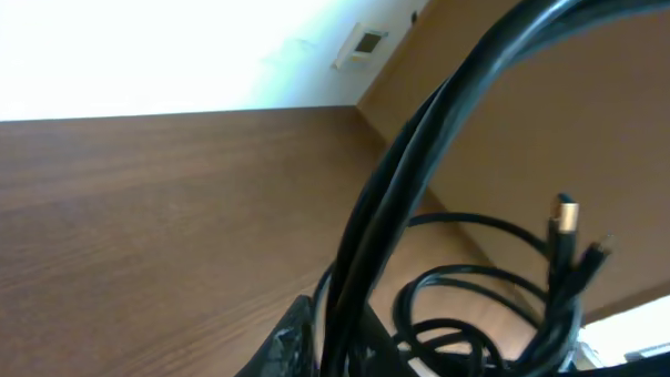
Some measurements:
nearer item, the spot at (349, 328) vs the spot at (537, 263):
The spot at (349, 328)
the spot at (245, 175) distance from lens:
68.3cm
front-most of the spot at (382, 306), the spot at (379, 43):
The spot at (382, 306)
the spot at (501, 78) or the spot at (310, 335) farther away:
The spot at (501, 78)
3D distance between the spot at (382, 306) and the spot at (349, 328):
60.0cm
